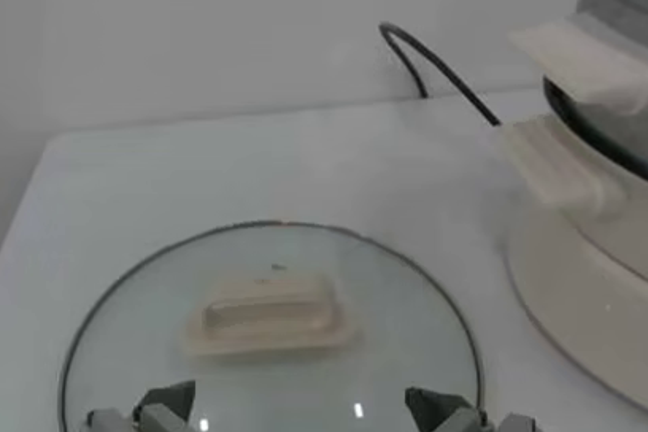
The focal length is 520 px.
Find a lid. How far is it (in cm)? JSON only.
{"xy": [273, 281], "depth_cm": 33.5}
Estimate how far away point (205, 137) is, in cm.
57.3
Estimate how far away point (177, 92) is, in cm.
58.7
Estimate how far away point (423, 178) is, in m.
0.508
